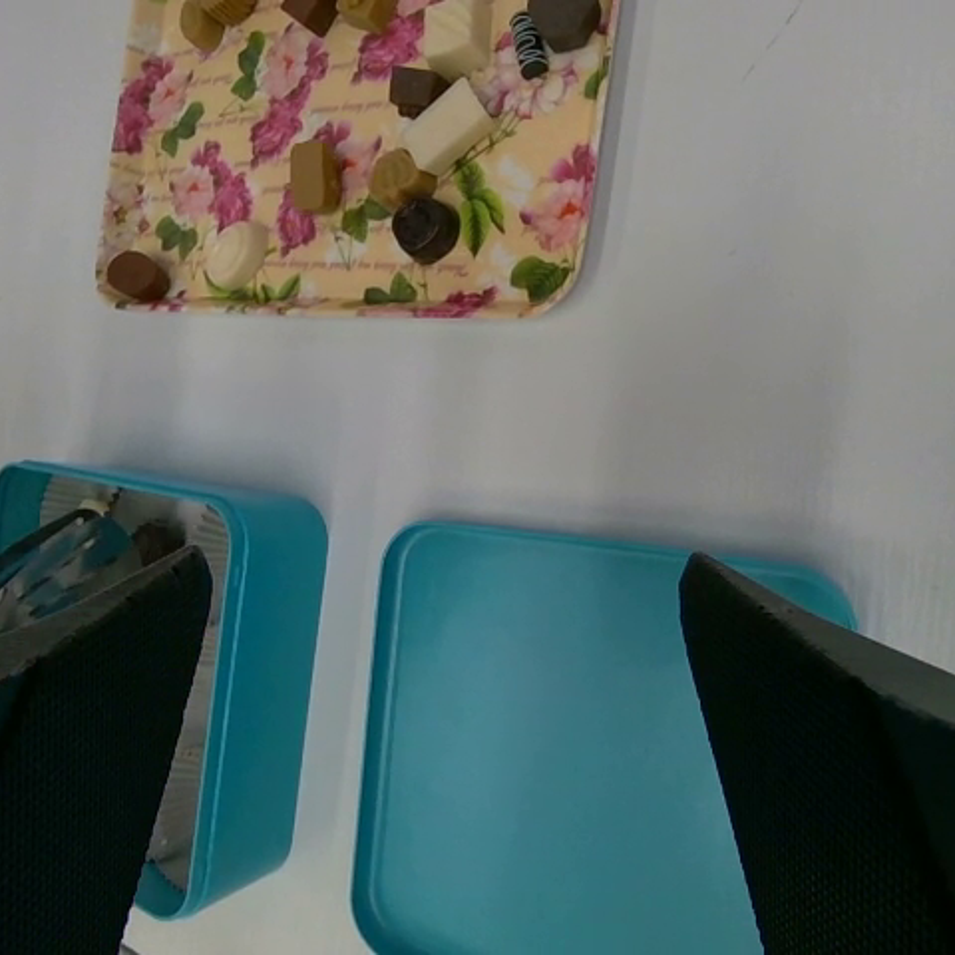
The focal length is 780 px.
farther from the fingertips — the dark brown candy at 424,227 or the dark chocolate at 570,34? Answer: dark chocolate
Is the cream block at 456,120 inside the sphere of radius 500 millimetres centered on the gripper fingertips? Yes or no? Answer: Yes
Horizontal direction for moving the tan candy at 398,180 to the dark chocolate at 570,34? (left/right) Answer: right
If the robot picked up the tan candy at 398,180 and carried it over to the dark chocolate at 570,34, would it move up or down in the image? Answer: up
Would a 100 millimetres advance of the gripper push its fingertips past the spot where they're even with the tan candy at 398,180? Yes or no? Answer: No
